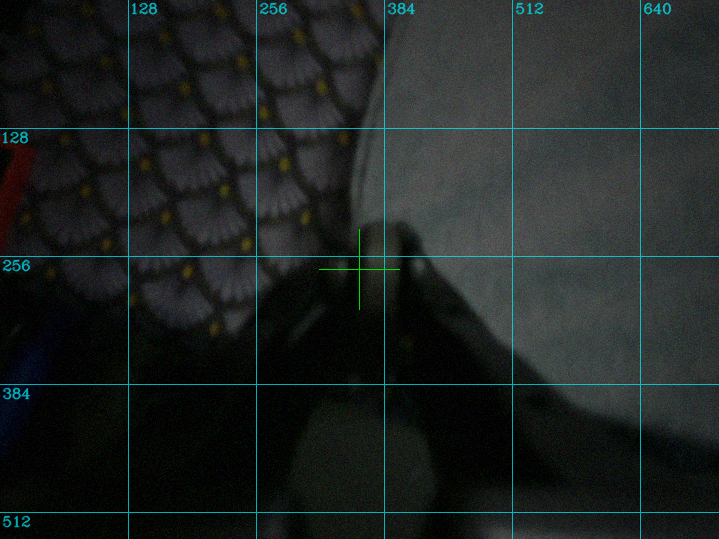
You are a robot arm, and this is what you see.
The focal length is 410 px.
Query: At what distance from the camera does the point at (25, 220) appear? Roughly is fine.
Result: 7 inches
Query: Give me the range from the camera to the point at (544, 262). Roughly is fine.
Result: 6 inches
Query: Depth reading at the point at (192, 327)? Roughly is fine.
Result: 7 inches
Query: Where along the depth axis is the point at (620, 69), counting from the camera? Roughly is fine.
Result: 7 inches
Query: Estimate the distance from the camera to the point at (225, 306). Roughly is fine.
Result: 7 inches
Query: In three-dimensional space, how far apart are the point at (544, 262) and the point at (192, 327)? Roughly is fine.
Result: 6 inches
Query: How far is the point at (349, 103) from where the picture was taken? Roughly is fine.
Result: 7 inches
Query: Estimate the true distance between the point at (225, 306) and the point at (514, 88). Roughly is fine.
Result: 6 inches
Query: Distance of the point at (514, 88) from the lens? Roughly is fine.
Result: 7 inches
